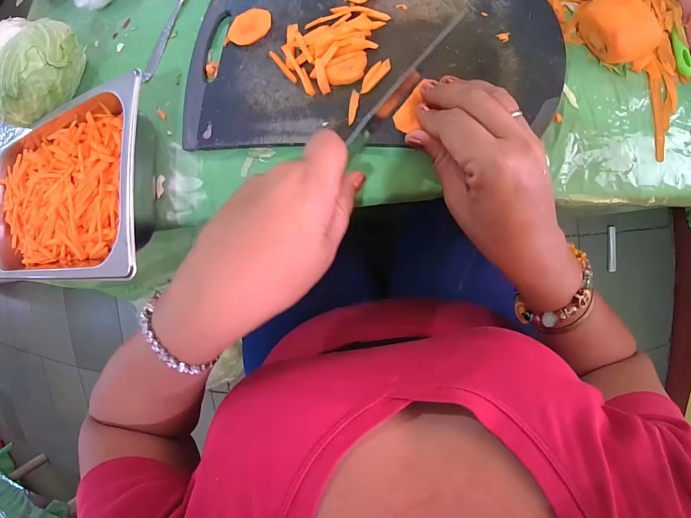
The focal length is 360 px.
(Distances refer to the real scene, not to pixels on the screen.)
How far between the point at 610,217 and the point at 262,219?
104.3 centimetres

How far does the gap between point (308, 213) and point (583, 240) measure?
998mm

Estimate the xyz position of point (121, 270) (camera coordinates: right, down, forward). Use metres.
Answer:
(-0.171, 0.010, 0.231)

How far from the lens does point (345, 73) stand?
0.239 m

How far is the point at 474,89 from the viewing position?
18.4cm

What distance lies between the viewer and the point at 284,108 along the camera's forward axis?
0.254 meters

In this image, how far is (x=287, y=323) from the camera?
1.241 ft

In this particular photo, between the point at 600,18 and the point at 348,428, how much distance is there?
1.073 feet

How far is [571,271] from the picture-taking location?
0.724 feet

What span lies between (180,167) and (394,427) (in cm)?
27.0

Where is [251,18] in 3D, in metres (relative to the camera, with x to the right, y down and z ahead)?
(-0.087, -0.207, 0.249)

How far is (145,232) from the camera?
0.930ft

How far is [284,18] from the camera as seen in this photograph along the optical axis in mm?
249

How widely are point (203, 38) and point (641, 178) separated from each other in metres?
0.410

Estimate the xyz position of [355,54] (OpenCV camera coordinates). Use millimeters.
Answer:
(5, -155, 238)

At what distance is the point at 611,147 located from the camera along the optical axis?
0.707 ft

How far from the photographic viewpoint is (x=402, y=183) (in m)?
0.252

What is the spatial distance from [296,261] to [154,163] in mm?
205
